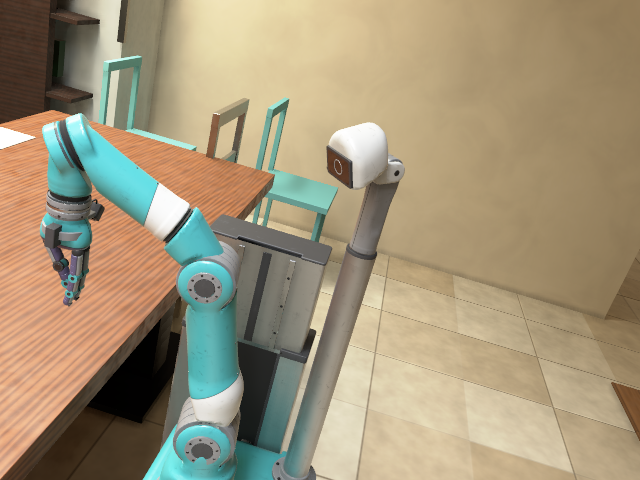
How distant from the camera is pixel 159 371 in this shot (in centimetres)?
237.8

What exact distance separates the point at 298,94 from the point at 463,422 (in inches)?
87.98

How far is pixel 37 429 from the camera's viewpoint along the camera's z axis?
0.977 metres

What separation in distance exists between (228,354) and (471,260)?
129.67 inches

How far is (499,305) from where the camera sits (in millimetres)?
3801

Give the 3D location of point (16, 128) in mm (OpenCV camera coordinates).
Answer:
(-1138, -418, 2227)

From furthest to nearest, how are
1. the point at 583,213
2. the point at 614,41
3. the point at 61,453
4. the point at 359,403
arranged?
the point at 583,213 → the point at 614,41 → the point at 359,403 → the point at 61,453

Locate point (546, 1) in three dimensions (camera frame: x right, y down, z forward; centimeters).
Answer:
(128.7, -135.6, 337.6)

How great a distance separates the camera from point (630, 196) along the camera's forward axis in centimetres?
368.7

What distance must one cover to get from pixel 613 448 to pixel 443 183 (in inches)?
71.81

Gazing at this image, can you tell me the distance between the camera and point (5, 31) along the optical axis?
318.1 cm

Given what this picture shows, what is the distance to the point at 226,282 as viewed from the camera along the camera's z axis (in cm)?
86.0

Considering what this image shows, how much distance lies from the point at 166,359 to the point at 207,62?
83.80 inches

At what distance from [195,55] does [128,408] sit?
2447 millimetres

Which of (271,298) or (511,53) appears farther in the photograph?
(511,53)

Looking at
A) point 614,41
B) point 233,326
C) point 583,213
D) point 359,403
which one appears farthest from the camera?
point 583,213

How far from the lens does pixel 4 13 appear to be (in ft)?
10.321

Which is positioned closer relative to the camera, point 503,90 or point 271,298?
point 271,298

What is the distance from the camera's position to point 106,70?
3.115 m

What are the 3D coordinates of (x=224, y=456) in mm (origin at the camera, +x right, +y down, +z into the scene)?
(-158, 358, 982)

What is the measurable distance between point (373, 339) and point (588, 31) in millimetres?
2147

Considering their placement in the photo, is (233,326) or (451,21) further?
(451,21)

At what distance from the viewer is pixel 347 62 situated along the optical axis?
3675 mm
